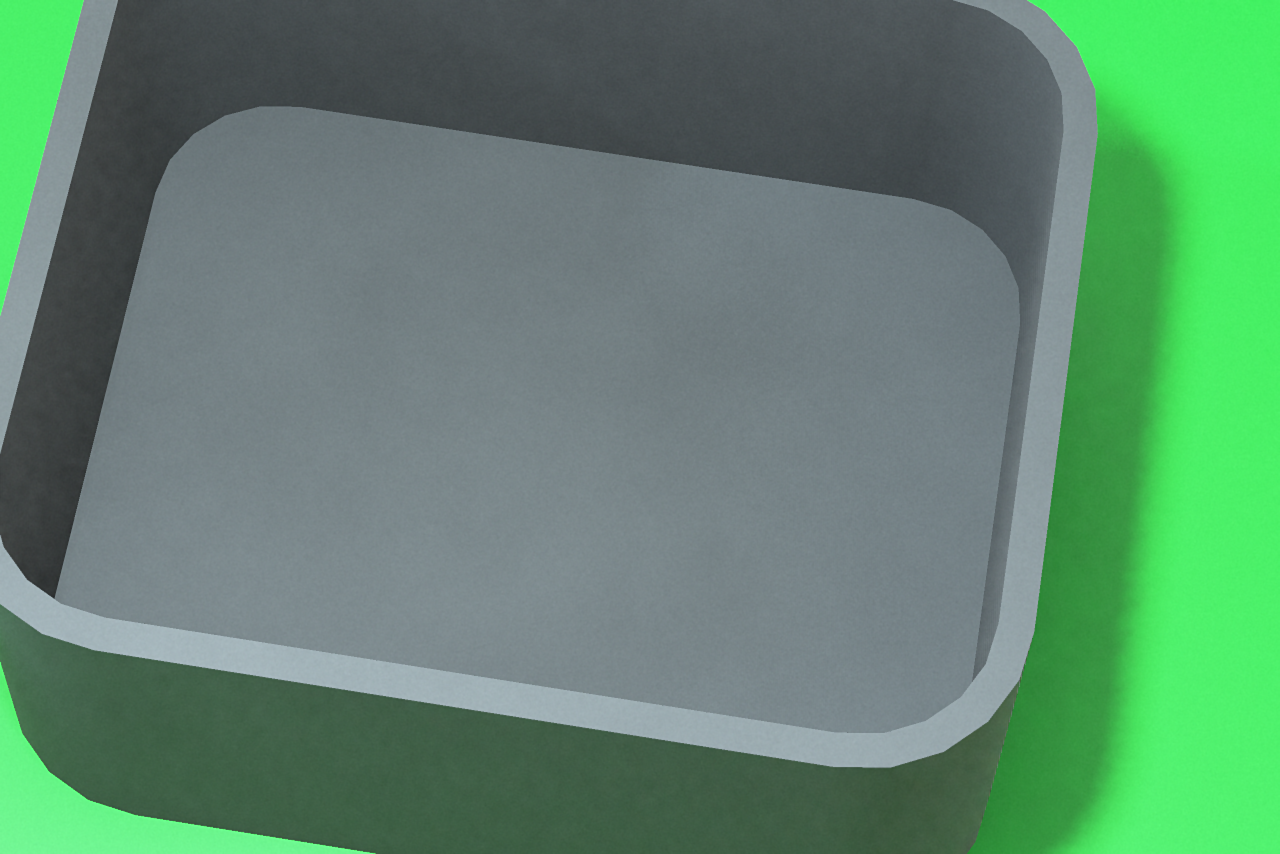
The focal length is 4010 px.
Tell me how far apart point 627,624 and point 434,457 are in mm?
50

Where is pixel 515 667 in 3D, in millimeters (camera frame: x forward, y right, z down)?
(737, -23, 44)

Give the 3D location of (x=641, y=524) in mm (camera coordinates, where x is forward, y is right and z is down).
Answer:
(751, 0, 18)

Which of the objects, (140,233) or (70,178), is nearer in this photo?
(70,178)

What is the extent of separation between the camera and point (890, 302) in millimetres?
773

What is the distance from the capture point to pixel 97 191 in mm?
723

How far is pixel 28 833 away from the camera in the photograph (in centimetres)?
72.4

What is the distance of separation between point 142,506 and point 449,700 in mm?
117

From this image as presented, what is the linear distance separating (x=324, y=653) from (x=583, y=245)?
0.144 meters

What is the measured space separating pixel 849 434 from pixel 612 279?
0.056m

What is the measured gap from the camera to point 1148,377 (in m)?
0.771

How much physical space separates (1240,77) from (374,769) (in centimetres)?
23.9

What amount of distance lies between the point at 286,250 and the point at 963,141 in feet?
0.433

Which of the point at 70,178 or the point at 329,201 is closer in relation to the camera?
the point at 70,178

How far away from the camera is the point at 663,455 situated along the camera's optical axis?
758 millimetres

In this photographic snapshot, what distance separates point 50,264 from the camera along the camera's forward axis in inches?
27.24

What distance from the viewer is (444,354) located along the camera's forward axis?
766 mm

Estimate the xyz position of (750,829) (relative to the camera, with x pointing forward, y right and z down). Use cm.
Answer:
(68.3, 1.9, 6.9)

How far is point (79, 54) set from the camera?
0.710 metres

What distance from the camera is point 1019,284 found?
77.4 centimetres
